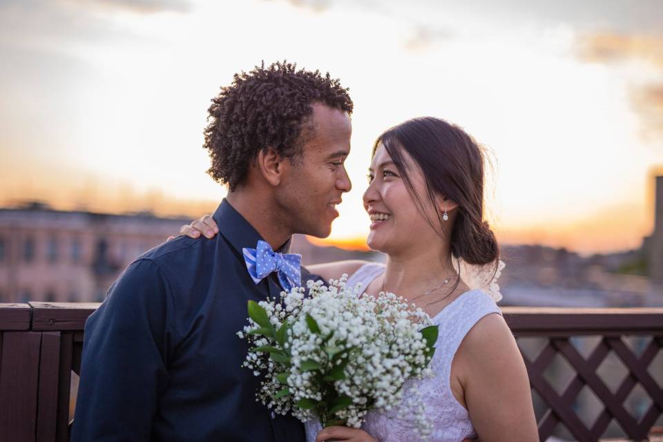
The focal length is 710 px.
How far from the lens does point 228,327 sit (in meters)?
2.72

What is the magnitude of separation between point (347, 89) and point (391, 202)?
1.85ft

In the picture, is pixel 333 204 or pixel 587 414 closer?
pixel 333 204

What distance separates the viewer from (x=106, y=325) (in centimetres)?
257

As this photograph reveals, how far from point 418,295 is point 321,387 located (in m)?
0.92

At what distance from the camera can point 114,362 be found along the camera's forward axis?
2520 mm

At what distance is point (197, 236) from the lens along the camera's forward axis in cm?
294

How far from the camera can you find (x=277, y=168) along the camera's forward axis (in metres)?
3.06

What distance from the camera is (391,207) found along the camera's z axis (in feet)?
10.3

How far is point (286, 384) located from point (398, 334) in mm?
448

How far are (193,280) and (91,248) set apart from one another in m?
79.2

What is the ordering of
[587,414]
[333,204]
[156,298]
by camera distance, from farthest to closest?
1. [587,414]
2. [333,204]
3. [156,298]

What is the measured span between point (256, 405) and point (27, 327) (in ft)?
3.43

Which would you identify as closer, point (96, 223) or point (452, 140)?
point (452, 140)

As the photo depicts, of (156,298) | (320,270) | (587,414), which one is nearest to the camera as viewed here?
(156,298)

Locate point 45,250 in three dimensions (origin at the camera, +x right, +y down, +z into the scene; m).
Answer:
(-30.65, 3.14, 75.94)

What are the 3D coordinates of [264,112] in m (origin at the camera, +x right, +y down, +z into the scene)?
(-0.29, -0.46, 3.04)

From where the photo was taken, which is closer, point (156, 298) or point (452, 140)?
point (156, 298)

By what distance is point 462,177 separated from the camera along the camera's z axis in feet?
10.5

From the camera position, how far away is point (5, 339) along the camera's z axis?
9.59ft

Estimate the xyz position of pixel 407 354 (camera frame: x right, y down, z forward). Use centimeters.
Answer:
(27, 47, 248)

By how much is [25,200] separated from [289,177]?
264 feet

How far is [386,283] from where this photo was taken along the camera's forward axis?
3.35 metres
